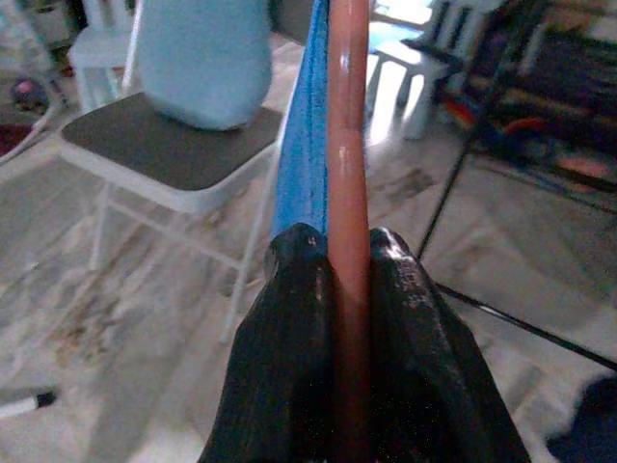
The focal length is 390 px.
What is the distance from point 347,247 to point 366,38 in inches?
1.89

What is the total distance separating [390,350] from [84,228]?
3.973ft

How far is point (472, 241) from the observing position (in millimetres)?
1175

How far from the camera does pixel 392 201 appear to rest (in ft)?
4.225

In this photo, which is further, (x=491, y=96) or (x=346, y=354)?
(x=491, y=96)

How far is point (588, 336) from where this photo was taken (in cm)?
96.7

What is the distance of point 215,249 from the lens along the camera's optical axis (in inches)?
42.28

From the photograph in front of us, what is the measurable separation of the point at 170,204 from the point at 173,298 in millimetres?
406

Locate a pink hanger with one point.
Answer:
[347,126]

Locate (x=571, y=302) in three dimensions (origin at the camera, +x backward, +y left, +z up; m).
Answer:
(-1.037, -0.692, -0.201)

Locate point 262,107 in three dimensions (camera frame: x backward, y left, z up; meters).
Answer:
(-0.857, 0.104, 0.261)

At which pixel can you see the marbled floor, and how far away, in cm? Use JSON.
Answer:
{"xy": [165, 329], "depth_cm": 89.6}

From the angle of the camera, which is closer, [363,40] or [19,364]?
[363,40]

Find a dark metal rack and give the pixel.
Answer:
(540, 87)

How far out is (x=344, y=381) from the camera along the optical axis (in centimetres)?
6.7

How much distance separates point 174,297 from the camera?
955 mm

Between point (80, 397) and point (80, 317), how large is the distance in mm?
193

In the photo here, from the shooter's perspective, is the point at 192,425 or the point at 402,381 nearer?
the point at 402,381

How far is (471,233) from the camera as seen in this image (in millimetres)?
1199

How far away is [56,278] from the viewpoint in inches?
38.01
